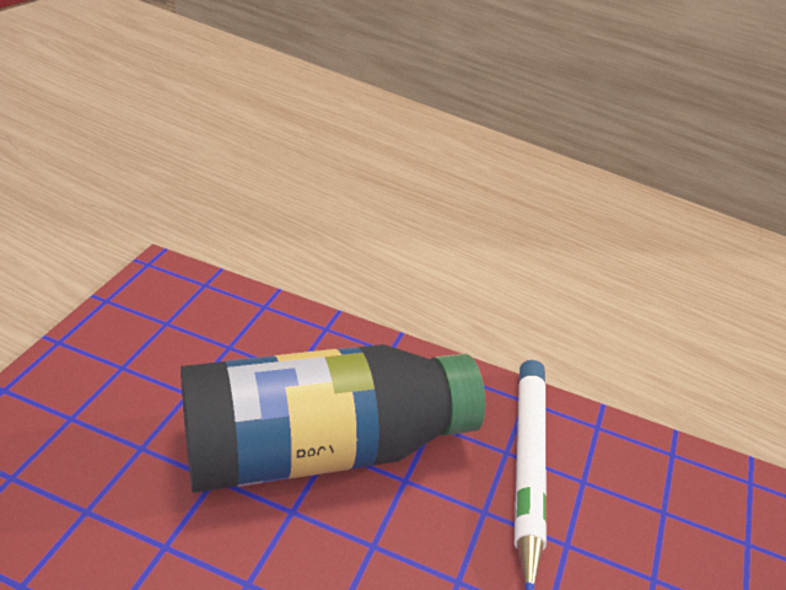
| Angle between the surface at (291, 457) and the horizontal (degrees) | 82 degrees |
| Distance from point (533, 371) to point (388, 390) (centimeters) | 8.6 cm |
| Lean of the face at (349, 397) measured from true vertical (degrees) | 57 degrees |
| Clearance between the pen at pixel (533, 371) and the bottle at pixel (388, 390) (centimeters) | 1.9 cm |
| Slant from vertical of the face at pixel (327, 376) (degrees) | 80 degrees |
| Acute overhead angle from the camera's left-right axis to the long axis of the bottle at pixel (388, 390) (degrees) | 16 degrees |
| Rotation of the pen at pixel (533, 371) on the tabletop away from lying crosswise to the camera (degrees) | 82 degrees |
